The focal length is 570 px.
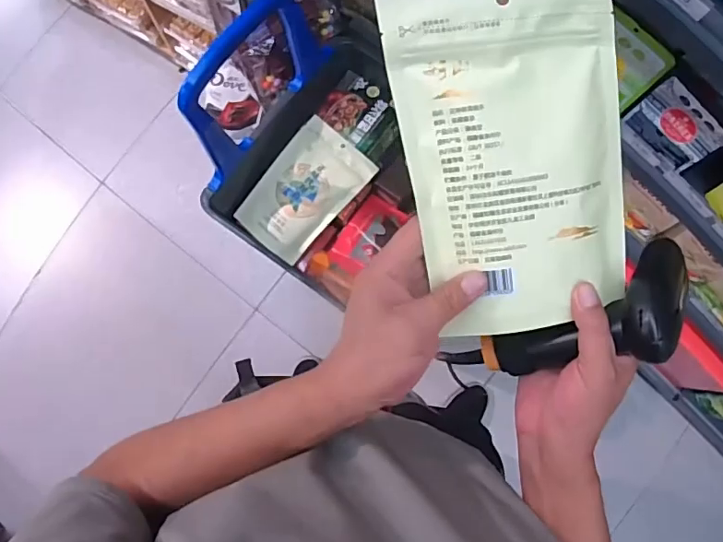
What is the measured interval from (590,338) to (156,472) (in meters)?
0.312

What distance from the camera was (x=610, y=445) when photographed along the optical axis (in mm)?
1520

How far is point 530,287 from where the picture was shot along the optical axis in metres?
0.358

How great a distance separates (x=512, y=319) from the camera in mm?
367

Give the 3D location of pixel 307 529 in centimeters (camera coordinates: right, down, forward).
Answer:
(-3.0, 13.9, 28.4)

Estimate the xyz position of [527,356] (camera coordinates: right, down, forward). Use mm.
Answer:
(118, 59, 385)

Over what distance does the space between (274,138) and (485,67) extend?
25.63 inches

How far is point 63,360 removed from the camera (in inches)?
54.95

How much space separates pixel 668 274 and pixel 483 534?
0.737 ft

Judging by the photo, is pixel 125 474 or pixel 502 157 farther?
pixel 125 474

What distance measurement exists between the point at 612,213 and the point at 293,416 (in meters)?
0.256

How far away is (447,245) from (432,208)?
0.025 metres

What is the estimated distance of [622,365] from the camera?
0.363 meters

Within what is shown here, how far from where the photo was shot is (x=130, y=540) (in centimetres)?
27.8

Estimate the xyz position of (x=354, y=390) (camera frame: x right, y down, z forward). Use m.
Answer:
(-0.004, 0.074, 0.347)

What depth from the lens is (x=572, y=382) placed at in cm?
35.3

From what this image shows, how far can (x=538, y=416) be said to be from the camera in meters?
0.373

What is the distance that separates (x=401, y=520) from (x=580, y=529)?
0.509 feet

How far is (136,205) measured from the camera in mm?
1464
